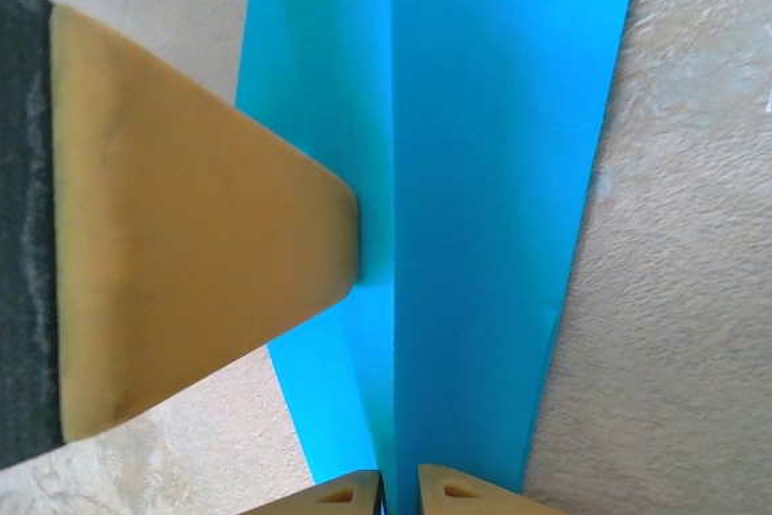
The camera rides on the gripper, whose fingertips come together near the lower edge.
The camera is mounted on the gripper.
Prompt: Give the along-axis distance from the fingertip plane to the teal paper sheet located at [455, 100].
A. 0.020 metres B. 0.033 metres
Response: A. 0.020 metres

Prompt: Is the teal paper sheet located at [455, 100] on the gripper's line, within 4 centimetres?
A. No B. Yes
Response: A. No

